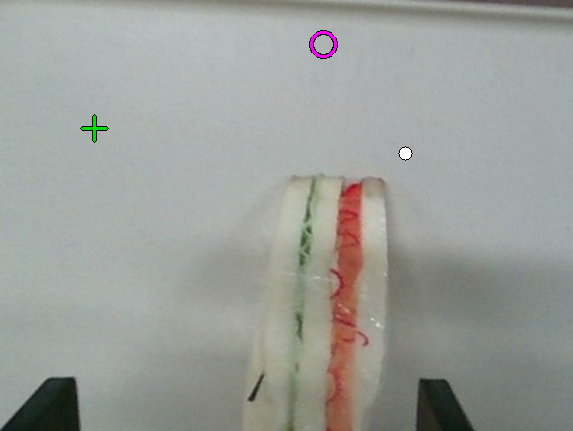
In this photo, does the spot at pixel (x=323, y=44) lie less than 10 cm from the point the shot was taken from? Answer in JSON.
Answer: {"answer": false}
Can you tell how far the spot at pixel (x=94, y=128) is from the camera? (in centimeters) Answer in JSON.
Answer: {"answer_cm": 30.0}
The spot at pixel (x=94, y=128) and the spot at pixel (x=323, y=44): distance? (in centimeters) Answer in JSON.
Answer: {"answer_cm": 12.1}
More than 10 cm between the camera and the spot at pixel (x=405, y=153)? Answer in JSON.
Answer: {"answer": true}
